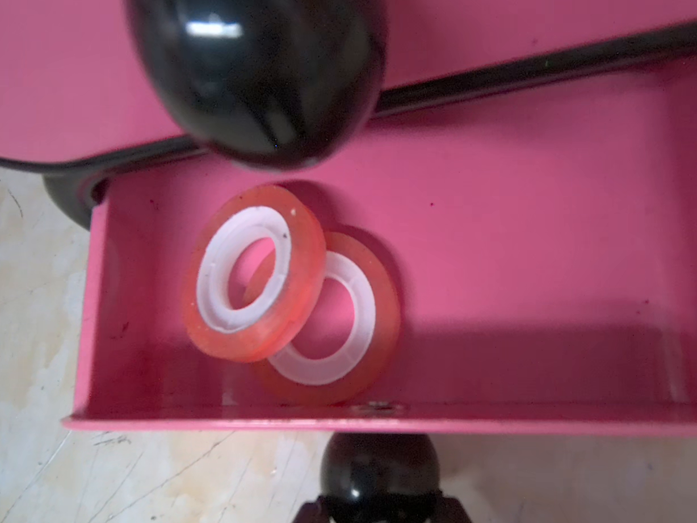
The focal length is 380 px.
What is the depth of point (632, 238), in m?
0.103
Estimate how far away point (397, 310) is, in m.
0.114
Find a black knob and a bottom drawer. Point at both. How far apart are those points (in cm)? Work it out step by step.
Black knob: pixel (378, 471), depth ≈ 8.8 cm
Bottom drawer: pixel (567, 215), depth ≈ 10.7 cm
Offset across the image ≈ 8.0 cm
Depth offset = 10.7 − 8.8 = 1.9 cm
Distance = √(offset across the image² + depth offset²) = √(8.0² + 1.9²) = 8.2 cm
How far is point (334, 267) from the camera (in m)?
0.117
